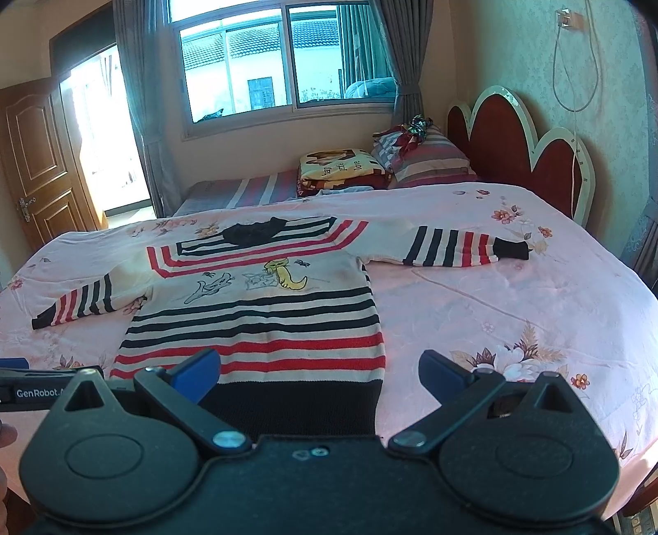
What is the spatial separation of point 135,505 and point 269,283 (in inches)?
20.33

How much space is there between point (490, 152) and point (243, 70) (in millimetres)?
1848

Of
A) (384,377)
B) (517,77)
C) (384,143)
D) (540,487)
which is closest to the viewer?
(540,487)

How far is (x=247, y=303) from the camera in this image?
50.3 cm

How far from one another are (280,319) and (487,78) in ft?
6.374

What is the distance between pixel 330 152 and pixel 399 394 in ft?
6.319

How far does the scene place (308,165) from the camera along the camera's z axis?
1.796 meters

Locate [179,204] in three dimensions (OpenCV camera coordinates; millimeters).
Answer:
(-1102, -572, 2105)

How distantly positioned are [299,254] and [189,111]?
1.988 m

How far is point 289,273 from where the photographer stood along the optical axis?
0.563 meters

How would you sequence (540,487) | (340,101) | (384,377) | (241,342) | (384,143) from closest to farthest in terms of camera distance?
(540,487)
(384,377)
(241,342)
(384,143)
(340,101)

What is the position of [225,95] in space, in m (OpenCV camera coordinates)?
(-0.765, -1.432, 1.989)

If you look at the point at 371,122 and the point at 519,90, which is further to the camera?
the point at 371,122

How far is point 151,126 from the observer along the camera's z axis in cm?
175.5

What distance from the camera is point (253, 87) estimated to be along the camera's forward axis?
1.977 metres

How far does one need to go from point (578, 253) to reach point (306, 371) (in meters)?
0.635

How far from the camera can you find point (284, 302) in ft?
1.644

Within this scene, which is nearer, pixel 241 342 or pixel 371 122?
pixel 241 342

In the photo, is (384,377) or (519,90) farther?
(519,90)

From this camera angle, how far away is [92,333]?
1.538 ft

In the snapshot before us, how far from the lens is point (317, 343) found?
0.419 meters

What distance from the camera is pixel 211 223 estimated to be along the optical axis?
0.801 meters

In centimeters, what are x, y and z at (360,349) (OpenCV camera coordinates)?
(4.9, 9.4, 40.4)
